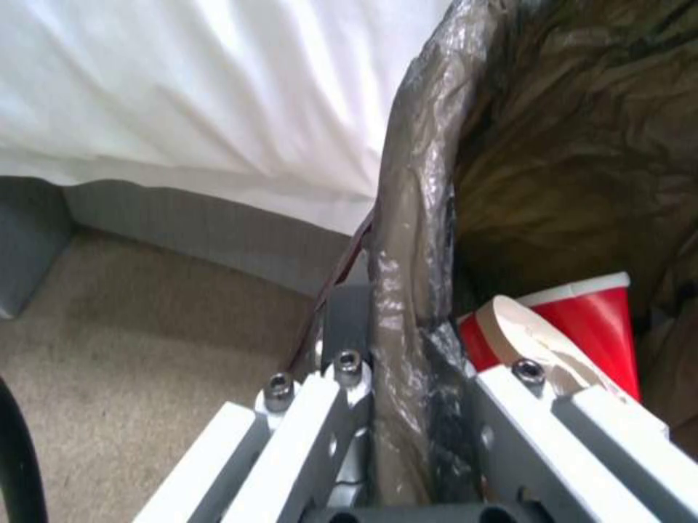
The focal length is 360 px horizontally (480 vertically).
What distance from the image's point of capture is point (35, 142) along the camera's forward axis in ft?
1.141

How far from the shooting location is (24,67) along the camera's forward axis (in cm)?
31.4

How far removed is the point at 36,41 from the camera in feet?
0.995

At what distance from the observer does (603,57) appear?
0.162 m

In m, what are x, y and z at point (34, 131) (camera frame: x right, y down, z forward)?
(-0.299, -0.096, 0.341)

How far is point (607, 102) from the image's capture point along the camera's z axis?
17.4 cm

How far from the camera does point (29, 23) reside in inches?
11.63

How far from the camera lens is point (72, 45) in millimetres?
306

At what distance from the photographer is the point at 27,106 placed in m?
0.330
